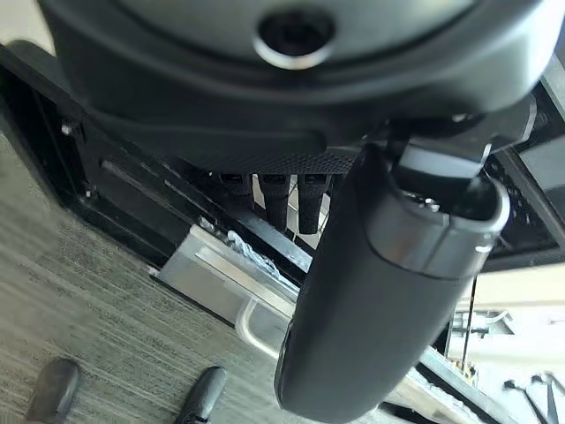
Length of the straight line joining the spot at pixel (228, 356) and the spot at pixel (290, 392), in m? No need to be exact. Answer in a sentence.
The distance of the spot at pixel (228, 356) from the spot at pixel (290, 392) is about 0.71 m.
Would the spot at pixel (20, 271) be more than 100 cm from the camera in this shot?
nope
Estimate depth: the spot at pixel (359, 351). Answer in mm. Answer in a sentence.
From the lens, the spot at pixel (359, 351) is about 73 mm away.
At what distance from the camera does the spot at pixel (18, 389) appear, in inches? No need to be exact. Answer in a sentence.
The spot at pixel (18, 389) has a depth from the camera of 20 in.
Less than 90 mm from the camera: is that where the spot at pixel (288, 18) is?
yep
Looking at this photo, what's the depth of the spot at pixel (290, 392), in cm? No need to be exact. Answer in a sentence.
Relative to the camera, the spot at pixel (290, 392) sits at a depth of 9 cm.
